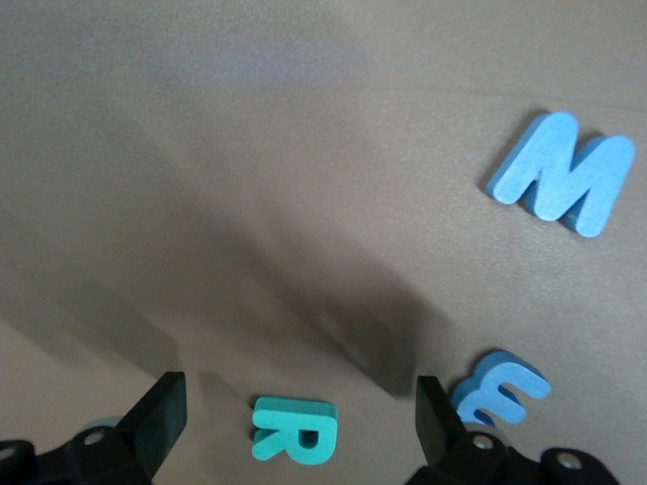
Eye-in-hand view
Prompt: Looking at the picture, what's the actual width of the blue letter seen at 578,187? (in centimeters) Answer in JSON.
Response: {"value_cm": 3.6}

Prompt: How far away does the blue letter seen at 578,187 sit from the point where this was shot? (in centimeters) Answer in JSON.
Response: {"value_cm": 12.1}

